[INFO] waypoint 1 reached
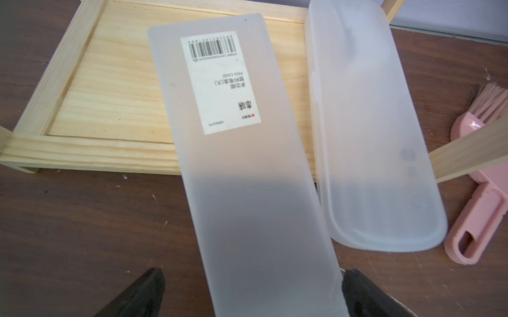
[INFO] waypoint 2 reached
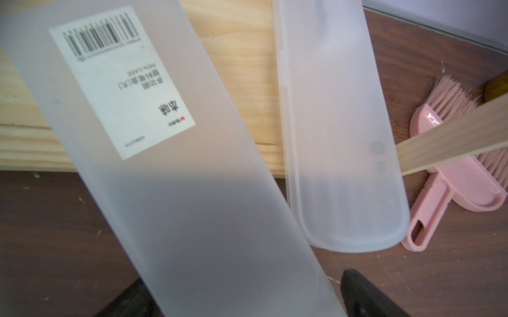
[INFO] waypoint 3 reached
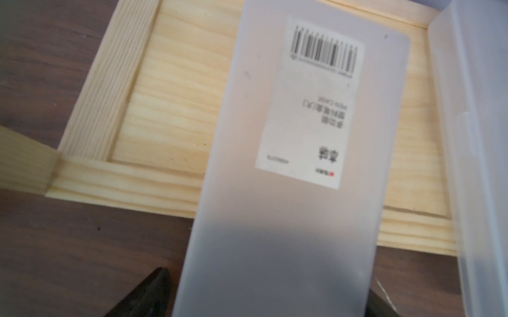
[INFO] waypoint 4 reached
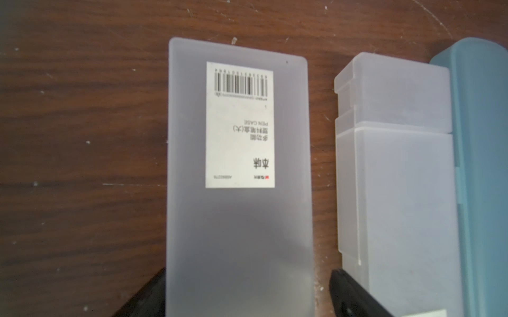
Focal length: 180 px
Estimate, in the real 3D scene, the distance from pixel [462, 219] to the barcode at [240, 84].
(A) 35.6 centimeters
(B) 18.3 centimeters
B
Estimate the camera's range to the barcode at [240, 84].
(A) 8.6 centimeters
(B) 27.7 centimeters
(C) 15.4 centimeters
A
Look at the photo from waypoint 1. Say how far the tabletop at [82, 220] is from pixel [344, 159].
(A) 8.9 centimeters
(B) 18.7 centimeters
B
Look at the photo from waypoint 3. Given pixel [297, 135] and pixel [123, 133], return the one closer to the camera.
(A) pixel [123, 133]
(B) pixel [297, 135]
B
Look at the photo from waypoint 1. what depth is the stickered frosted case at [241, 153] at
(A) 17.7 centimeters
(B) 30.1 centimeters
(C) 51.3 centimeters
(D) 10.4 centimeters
D
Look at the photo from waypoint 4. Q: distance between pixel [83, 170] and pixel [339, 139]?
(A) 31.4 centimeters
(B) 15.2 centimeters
B
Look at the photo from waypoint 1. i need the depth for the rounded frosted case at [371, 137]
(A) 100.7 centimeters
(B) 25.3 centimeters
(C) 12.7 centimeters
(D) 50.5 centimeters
C
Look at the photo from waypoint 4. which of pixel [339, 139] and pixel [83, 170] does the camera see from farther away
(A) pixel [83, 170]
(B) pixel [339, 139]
B
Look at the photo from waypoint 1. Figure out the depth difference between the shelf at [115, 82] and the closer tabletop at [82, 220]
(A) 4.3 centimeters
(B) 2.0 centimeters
B
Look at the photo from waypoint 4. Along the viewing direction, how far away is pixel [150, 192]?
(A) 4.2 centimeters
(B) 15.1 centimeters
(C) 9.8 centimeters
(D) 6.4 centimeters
C
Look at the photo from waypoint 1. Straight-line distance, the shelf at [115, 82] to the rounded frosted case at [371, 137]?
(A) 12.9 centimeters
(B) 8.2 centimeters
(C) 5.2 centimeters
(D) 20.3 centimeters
D
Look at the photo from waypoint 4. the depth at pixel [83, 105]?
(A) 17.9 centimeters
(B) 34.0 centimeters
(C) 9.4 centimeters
C
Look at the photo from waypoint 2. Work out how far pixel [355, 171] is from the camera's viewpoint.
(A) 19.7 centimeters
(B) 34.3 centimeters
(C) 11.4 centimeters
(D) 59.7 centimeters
C
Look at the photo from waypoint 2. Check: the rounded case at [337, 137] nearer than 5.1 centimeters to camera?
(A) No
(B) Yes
A
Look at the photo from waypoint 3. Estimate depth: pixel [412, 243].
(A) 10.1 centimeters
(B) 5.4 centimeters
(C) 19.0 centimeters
A
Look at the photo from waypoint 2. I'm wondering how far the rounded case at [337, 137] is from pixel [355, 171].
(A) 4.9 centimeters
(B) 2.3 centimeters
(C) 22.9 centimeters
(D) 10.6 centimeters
B
